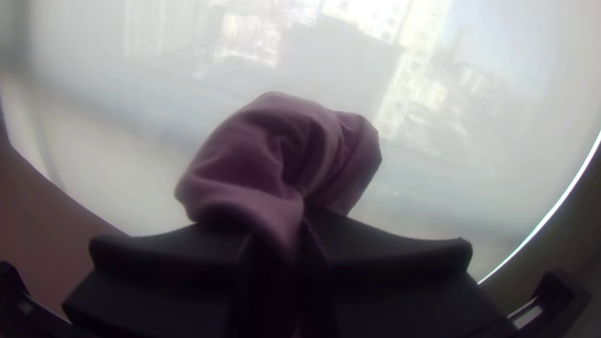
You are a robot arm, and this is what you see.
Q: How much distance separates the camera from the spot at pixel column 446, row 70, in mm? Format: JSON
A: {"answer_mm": 254}
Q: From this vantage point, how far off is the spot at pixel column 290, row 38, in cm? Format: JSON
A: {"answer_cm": 26.3}
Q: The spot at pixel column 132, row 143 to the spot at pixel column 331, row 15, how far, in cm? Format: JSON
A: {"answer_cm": 40.8}
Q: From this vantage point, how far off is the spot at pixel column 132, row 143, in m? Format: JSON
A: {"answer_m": 0.402}
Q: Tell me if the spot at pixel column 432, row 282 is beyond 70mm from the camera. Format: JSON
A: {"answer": false}
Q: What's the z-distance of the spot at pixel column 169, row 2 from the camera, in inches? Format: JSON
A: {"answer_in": 9.6}
